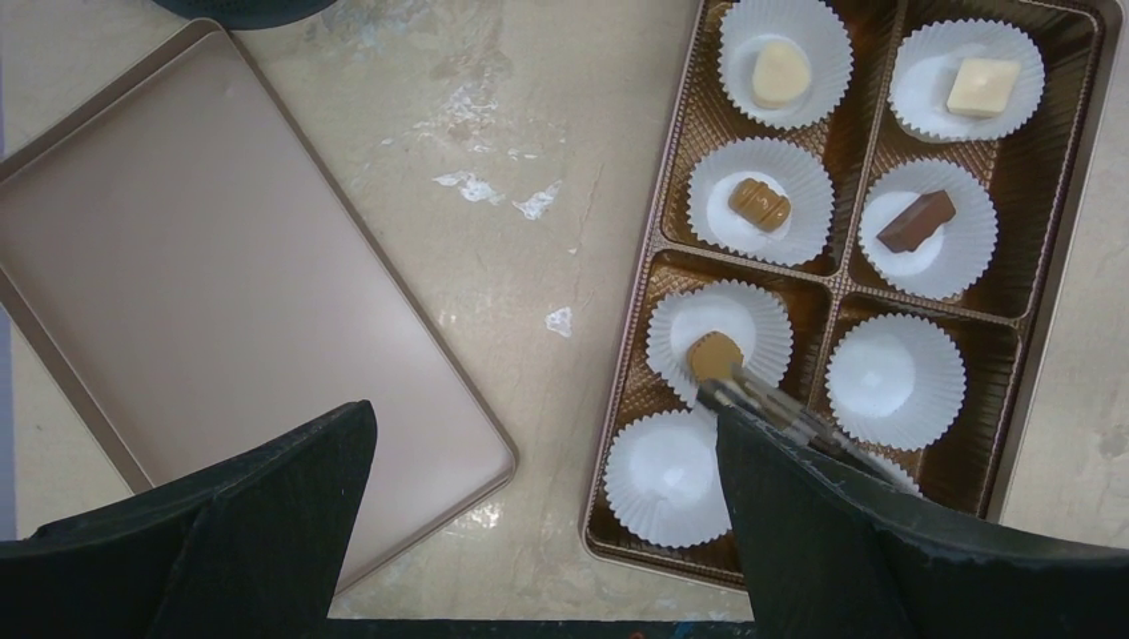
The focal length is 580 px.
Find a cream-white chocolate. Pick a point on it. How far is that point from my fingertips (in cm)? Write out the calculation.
Where the fingertips would meet: at (543, 417), depth ≈ 14.8 cm
Cream-white chocolate: at (977, 99), depth ≈ 30.6 cm
Ahead = object depth − fingertip depth = 30.6 − 14.8 = 15.8 cm
Right of the fingertips ≈ 22.6 cm
Down from the fingertips ≈ -14.4 cm
Total distance = √(ahead² + right² + down²) = √(15.8² + 22.6² + (-14.4)²) = 31.1 cm
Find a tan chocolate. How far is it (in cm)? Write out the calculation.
Position in the image: (758, 205)
Edge pixels: (737, 188), (784, 221)
Span in the image = √((784 − 737)² + (221 − 188)²) = 57 px
Actual span ≈ 3.2 cm
Depth = focal length × actual span ÷ span in the image = 580 × 3.2 ÷ 57 = 32.6 cm
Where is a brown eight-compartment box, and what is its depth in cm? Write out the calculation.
Position in the image: (1028, 167)
Edge pixels: (647, 229), (1046, 323)
Span in the image = √((1046 − 647)² + (323 − 229)²) = 410 px
Actual span ≈ 20.1 cm
Depth = focal length × actual span ÷ span in the image = 580 × 20.1 ÷ 410 = 28.4 cm
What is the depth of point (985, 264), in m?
0.30
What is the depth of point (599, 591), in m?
0.34
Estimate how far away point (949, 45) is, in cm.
30.0
